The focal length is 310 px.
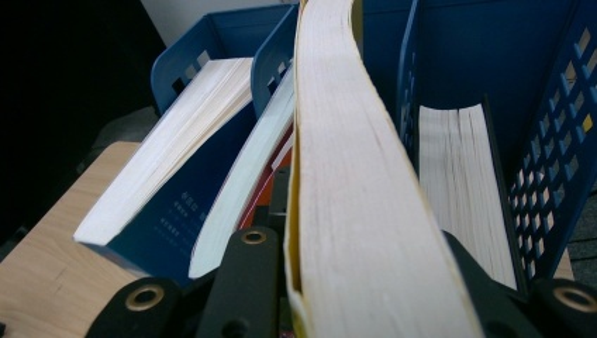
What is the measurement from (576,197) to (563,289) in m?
0.115

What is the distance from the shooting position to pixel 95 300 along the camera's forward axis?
1.391ft

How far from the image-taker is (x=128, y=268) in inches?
7.02

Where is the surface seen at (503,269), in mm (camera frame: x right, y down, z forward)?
(88, 43, 129)

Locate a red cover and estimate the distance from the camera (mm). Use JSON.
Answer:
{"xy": [264, 182], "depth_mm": 158}

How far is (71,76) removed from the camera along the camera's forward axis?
1406mm

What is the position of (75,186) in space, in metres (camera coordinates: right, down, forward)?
(-0.447, 0.034, 0.610)

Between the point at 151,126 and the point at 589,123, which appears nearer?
the point at 589,123

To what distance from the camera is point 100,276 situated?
449 millimetres

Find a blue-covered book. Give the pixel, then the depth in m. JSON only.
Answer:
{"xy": [169, 204], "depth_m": 0.177}

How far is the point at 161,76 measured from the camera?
0.709ft

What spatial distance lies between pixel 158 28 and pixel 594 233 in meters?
1.886

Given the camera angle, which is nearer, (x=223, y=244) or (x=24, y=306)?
(x=223, y=244)

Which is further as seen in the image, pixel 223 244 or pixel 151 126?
pixel 151 126

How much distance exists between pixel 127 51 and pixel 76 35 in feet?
0.777

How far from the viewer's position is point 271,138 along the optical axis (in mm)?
171

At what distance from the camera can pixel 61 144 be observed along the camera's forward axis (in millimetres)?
1453

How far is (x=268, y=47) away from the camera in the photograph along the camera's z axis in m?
0.188

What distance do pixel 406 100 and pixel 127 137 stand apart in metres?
1.757
